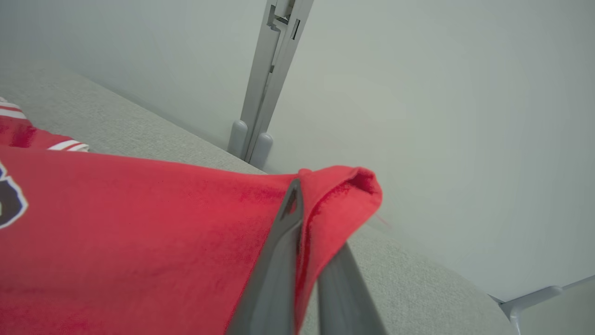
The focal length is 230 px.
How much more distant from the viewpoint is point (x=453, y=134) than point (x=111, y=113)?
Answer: 6.6 inches.
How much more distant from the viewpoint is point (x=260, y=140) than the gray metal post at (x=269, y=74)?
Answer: 4.1 inches.
